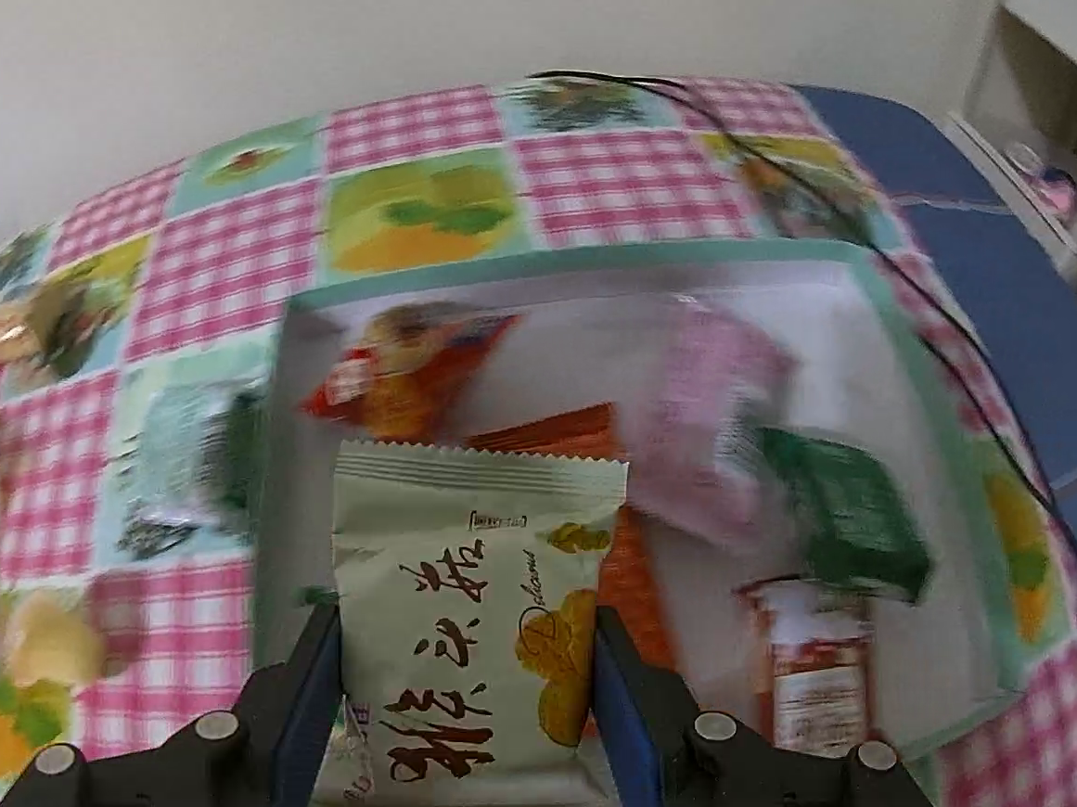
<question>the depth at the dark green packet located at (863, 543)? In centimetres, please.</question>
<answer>14.0cm</answer>
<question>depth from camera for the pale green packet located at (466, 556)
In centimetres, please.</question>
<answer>11.0cm</answer>
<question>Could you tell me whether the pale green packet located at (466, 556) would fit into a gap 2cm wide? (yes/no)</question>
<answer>no</answer>
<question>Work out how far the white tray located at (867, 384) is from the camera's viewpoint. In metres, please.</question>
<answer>0.219m</answer>
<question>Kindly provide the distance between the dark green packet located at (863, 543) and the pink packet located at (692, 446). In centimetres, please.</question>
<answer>6.6cm</answer>
